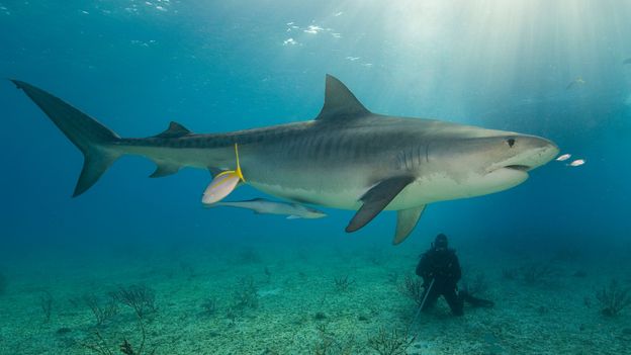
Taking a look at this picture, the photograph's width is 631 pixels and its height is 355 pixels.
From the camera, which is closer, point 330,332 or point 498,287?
point 330,332

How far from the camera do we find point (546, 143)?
267cm

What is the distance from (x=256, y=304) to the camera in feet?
25.0

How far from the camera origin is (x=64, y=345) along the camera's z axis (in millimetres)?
5547

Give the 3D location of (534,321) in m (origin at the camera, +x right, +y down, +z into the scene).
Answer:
(4.24, 2.78, 6.12)

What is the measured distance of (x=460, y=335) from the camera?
5.31 meters

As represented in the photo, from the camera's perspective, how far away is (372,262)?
15062 mm

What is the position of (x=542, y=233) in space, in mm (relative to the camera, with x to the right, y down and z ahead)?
(19432, 4761, 27047)

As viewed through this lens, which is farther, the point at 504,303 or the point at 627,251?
the point at 627,251

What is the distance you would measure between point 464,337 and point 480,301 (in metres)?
2.04

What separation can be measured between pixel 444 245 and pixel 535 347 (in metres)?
2.32

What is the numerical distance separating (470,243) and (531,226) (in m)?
15.4

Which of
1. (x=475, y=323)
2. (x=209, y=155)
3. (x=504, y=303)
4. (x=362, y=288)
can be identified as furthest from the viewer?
(x=362, y=288)

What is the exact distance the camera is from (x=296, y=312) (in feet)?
22.7

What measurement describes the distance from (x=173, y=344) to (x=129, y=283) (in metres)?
9.01

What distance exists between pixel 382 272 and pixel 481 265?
5.36 metres

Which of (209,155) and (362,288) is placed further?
(362,288)

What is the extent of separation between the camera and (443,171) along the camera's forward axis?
3.24 metres

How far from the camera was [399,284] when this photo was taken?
29.2 ft

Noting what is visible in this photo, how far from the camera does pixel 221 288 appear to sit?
10.1m

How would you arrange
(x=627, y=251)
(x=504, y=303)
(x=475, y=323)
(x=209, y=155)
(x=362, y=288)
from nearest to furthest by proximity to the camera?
(x=209, y=155) < (x=475, y=323) < (x=504, y=303) < (x=362, y=288) < (x=627, y=251)

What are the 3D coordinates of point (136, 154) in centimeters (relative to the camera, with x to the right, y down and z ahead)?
(-292, -38, 514)

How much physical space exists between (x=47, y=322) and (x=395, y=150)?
853 cm
